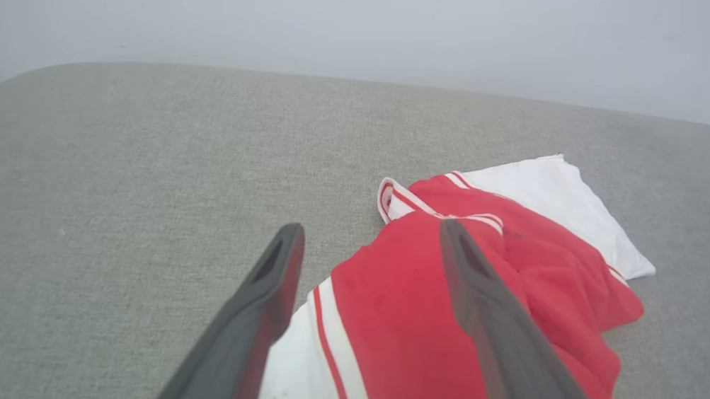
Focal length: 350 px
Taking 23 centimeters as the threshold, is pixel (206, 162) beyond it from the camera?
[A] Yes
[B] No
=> A
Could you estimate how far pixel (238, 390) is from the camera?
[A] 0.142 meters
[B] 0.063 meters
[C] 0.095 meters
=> B
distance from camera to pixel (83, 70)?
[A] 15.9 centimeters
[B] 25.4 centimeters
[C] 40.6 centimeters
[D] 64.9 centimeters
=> C
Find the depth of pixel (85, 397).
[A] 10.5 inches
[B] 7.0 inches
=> B
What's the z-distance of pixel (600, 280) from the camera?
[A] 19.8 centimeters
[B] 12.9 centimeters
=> A
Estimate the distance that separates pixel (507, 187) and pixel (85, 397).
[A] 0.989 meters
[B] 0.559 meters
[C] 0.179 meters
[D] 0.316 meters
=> D
